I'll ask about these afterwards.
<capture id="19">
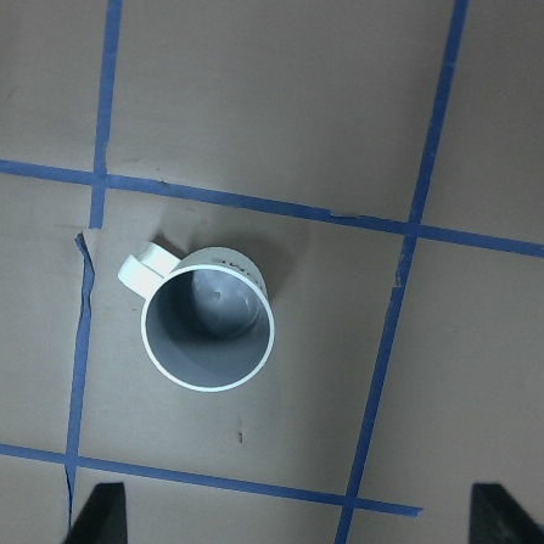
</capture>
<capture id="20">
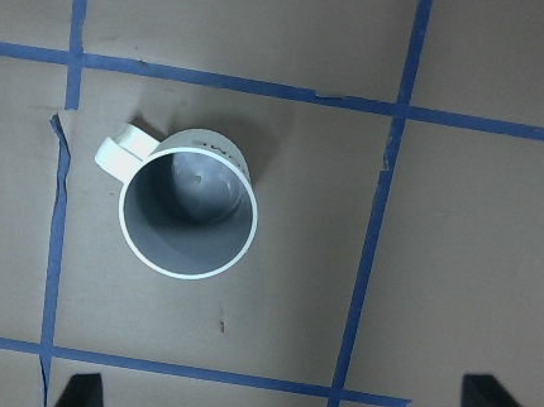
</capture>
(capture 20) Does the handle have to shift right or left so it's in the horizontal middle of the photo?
Right.
